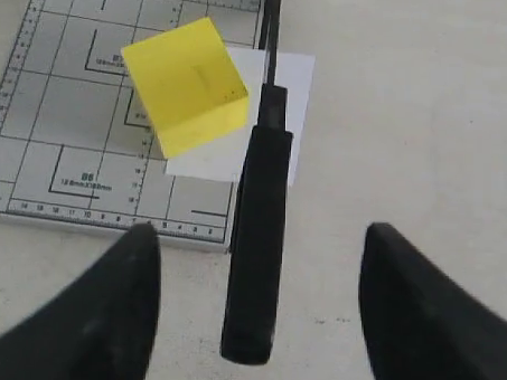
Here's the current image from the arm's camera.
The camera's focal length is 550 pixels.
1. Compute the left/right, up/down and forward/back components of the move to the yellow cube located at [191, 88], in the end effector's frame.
Left: 4.3 cm, down: 3.1 cm, forward: 22.2 cm.
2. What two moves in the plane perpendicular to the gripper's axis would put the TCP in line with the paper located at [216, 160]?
Left: 3.1 cm, down: 9.2 cm.
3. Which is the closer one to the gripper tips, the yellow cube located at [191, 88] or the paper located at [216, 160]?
The yellow cube.
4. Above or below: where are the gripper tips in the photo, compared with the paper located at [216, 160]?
Below.
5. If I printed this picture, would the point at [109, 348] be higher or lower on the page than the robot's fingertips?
Lower.
